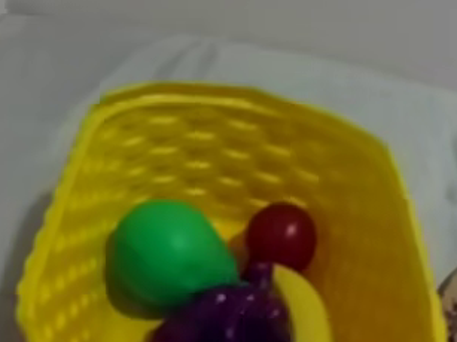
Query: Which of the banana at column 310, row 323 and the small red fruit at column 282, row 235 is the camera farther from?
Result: The small red fruit
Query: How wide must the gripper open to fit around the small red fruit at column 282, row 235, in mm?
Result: 48mm
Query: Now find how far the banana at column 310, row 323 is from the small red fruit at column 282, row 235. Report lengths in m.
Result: 0.071m
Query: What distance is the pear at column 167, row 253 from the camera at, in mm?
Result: 330mm
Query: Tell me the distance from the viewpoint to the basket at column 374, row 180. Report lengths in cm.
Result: 34.3cm
